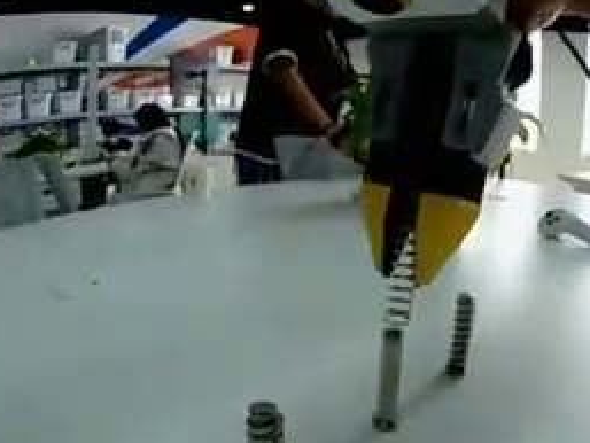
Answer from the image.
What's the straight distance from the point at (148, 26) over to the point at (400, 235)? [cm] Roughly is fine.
589 centimeters

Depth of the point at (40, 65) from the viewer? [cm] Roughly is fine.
483 centimeters

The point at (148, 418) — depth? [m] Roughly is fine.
0.27 meters

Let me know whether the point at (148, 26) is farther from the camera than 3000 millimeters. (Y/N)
Y

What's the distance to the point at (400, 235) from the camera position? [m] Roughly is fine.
0.24 meters

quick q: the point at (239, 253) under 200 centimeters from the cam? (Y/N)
Y

